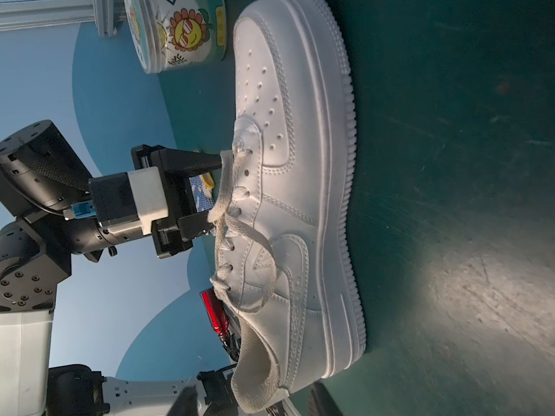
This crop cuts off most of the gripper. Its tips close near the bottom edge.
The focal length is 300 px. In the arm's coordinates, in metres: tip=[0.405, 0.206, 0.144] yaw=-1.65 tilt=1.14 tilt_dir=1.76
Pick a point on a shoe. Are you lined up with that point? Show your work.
Shoe: at (284, 281)
Going straight down, the gripper lands at: (495, 261)
Offset right in the picture ≈ -0.072 m
Offset up in the picture ≈ -0.055 m
Picture right, in the arm's axes = (cos(yaw), sin(yaw)) = (cos(-1.65), sin(-1.65)) = (-0.079, -0.997)
Picture up, in the arm's axes = (-sin(yaw), cos(yaw)) = (0.997, -0.079)
Move = offset right * picture right + offset up * picture up = -0.072 * (-0.079, -0.997) + (-0.055) * (0.997, -0.079) = (-0.049, 0.076) m
Goal = tip + move = (0.405, 0.206) + (-0.049, 0.076) = (0.356, 0.282) m
Distance to move = sqrt((-0.049)^2 + 0.076^2) = 0.090 m
Lined up (within 0.02 m)? 0.090 >= 0.02, so no
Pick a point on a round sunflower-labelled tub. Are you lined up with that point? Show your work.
Round sunflower-labelled tub: at (175, 19)
Going straight down, the gripper lands at: (495, 261)
Offset right in the picture ≈ -0.293 m
Offset up in the picture ≈ 0.060 m
Picture right, in the arm's axes = (cos(yaw), sin(yaw)) = (cos(-1.65), sin(-1.65)) = (-0.079, -0.997)
Picture up, in the arm's axes = (-sin(yaw), cos(yaw)) = (0.997, -0.079)
Move = offset right * picture right + offset up * picture up = -0.293 * (-0.079, -0.997) + 0.060 * (0.997, -0.079) = (0.083, 0.287) m
Goal = tip + move = (0.405, 0.206) + (0.083, 0.287) = (0.488, 0.493) m
Distance to move = sqrt(0.083^2 + 0.287^2) = 0.299 m
Lined up (within 0.02 m)? 0.299 >= 0.02, so no
